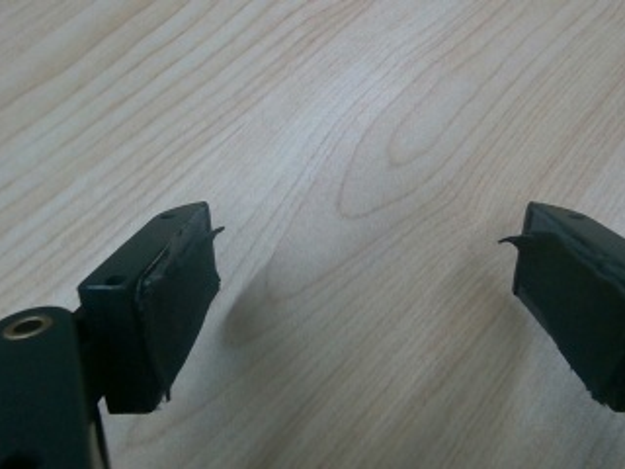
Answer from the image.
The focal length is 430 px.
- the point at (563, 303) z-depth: 8.1 centimeters
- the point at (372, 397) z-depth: 10.8 centimeters
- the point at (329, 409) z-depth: 10.8 centimeters
